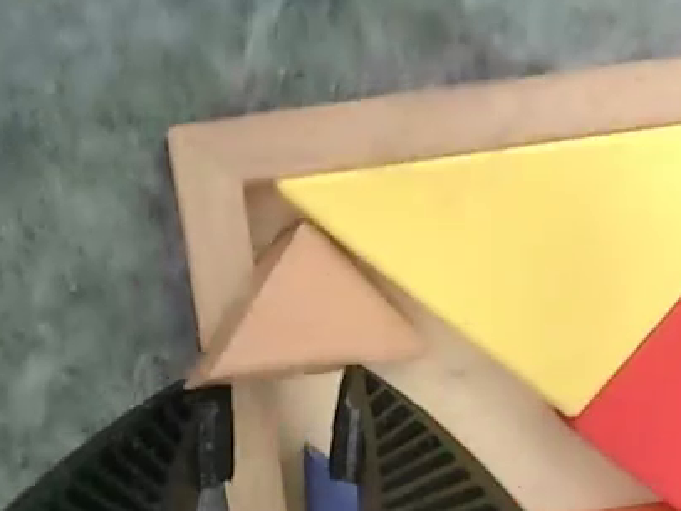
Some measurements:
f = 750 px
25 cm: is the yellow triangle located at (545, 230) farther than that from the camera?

No

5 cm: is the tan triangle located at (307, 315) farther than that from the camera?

Yes

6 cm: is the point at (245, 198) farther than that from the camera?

Yes

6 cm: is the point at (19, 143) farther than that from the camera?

Yes

